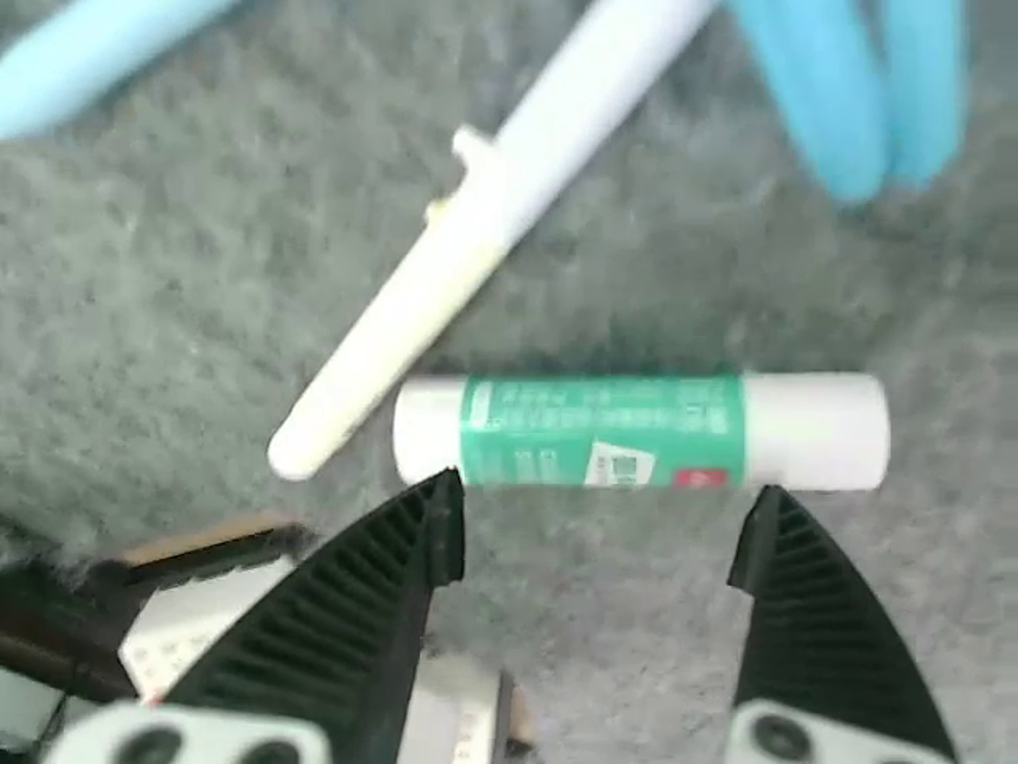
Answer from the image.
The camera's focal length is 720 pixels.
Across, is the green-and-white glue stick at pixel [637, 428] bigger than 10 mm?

Yes.

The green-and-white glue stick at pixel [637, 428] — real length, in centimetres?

About 9.3 cm.

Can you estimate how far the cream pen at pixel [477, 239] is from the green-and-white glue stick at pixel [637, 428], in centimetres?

About 4.7 cm.

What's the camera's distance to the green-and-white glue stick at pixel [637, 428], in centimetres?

About 13.6 cm.

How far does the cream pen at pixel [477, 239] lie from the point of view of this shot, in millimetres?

About 120 mm.

